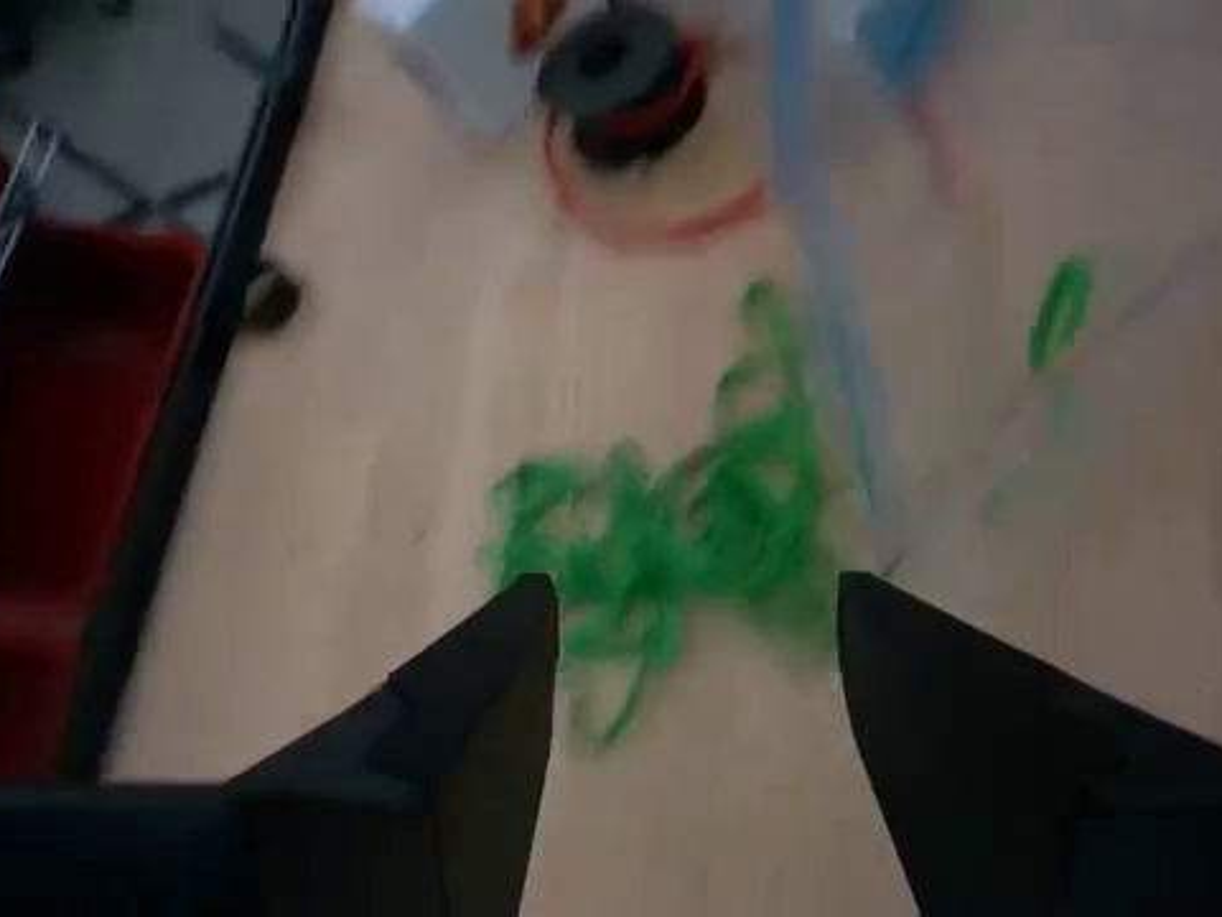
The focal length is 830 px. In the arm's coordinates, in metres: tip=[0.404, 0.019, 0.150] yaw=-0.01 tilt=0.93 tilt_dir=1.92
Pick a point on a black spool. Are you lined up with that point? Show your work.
Black spool: at (617, 77)
Going straight down, the gripper lands at: (901, 766)
Error right in the image ≈ -0.062 m
Error up in the image ≈ 0.262 m
Image right, in the arm's axes = (cos(yaw), sin(yaw)) = (cos(-0.01), sin(-0.01)) = (1.000, -0.010)
Image up, in the arm's axes = (-sin(yaw), cos(yaw)) = (0.010, 1.000)
Move = error right × image right + error up × image up = -0.062 × (1.000, -0.010) + 0.262 × (0.010, 1.000) = (-0.059, 0.263) m
Target = tip + move = (0.404, 0.019) + (-0.059, 0.263) = (0.345, 0.282) m
Length of the move = √((-0.059)² + 0.263²) = 0.270 m
Lined up (within 0.02 m)? 0.270 ≥ 0.02, so no
